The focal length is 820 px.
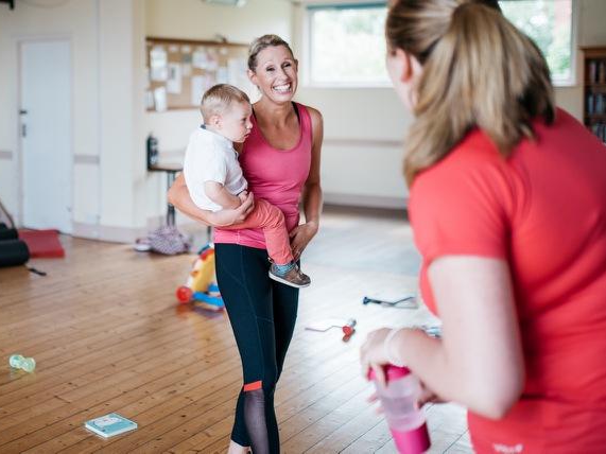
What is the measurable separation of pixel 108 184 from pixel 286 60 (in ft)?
18.7

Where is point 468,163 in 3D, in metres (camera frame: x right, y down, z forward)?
(0.20, -0.08, 1.02)

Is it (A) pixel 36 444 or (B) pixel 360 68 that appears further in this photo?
(B) pixel 360 68

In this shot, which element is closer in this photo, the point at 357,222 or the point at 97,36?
the point at 97,36

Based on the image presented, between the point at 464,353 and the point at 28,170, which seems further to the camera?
the point at 28,170

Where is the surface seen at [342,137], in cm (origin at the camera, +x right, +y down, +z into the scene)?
(50, -115, 1056)

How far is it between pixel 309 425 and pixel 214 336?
4.87 ft

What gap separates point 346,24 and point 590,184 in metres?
9.87

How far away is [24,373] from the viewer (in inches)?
164

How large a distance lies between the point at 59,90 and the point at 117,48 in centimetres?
93

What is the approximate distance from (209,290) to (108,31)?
11.2 feet

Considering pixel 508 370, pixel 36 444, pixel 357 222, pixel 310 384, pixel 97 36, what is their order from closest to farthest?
pixel 508 370, pixel 36 444, pixel 310 384, pixel 97 36, pixel 357 222

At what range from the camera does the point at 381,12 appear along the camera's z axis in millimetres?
10352

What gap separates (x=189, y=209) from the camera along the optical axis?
2674 mm

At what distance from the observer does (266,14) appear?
32.7ft

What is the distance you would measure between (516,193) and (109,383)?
11.1 ft

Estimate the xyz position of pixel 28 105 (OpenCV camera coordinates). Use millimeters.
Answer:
(-2924, -1293, 8715)

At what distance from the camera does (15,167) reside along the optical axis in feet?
29.1

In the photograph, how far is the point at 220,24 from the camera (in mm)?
9097

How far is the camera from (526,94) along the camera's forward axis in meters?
1.06

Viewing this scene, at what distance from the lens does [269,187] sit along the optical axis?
8.86ft

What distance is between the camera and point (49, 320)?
17.1 ft

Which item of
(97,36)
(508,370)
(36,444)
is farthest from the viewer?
(97,36)
